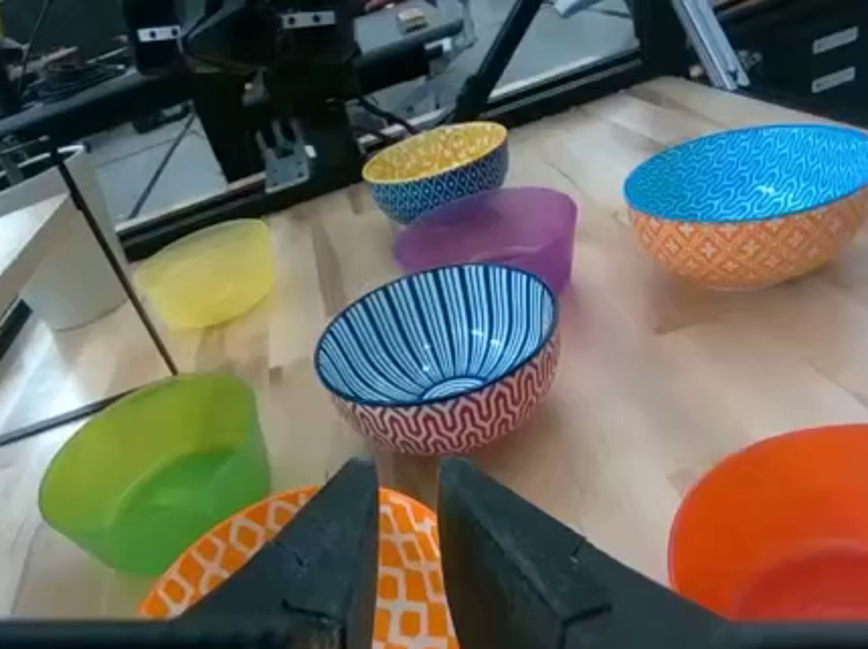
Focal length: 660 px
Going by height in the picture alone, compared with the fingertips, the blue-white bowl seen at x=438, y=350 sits higher.
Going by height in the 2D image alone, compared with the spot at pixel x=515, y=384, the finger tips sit lower.
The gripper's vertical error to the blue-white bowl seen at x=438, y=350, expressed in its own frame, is 6cm down.
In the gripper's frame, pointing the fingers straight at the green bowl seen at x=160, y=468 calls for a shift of 12cm left and 13cm down.
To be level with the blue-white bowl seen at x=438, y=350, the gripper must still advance 25cm.
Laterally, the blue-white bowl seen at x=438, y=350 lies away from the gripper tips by 4cm right.
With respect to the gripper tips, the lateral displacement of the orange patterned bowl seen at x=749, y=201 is 23cm right.
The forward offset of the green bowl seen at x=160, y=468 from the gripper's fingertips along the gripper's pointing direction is 25cm.
